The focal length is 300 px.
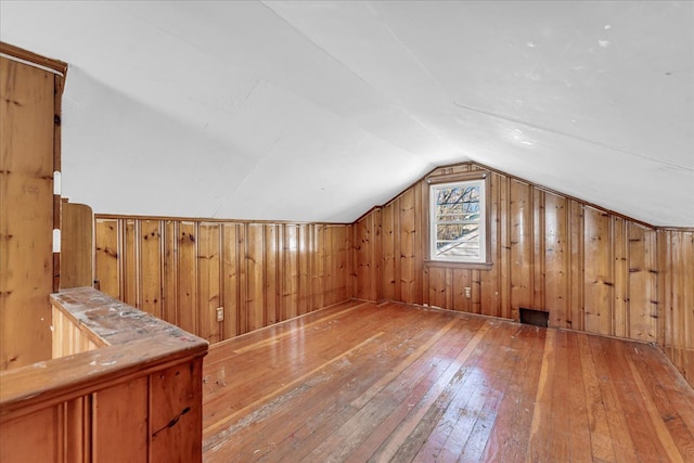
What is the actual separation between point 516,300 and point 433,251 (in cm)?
122

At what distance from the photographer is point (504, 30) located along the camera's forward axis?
770 mm

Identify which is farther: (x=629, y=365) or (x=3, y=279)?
(x=629, y=365)

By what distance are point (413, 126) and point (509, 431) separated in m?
2.22

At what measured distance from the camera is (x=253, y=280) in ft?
11.4

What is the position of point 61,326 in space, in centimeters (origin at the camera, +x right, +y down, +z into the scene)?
(-125, 42, 132)

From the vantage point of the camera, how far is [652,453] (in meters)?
1.59

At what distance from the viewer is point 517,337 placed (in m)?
3.25

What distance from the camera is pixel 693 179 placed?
1.31 m

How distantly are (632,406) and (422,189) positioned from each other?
316 cm

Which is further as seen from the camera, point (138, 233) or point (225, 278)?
point (225, 278)

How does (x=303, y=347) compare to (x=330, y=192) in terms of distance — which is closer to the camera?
(x=303, y=347)

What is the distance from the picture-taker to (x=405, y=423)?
6.06ft

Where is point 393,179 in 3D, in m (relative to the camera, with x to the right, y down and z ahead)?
(0.60, -0.68, 3.98)

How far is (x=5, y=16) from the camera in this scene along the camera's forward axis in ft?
3.90

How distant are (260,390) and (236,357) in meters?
0.70

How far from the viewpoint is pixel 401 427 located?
181 centimetres

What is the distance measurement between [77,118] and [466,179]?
3.93 metres

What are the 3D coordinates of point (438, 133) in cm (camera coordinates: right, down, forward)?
(81, -86, 268)

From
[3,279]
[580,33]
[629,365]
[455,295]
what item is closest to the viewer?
[580,33]

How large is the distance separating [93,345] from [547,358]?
3260 millimetres

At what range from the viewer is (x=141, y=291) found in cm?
261

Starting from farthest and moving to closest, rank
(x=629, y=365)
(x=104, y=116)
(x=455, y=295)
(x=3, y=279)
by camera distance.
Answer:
(x=455, y=295)
(x=629, y=365)
(x=104, y=116)
(x=3, y=279)
